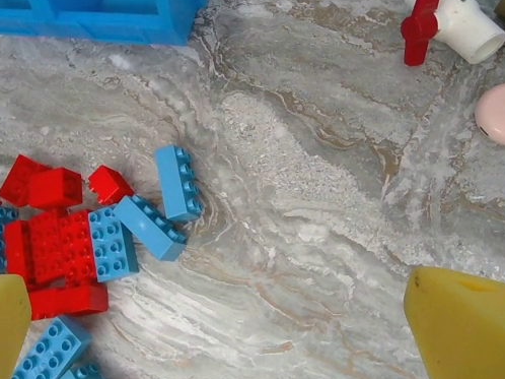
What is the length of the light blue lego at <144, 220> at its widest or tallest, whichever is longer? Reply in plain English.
Somewhere around 69 millimeters.
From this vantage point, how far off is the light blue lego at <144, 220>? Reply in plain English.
Estimated at 337 millimeters.
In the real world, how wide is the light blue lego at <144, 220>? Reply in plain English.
Just about 27 millimeters.
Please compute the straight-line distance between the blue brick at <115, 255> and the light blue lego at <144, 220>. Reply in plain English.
approx 44 millimeters
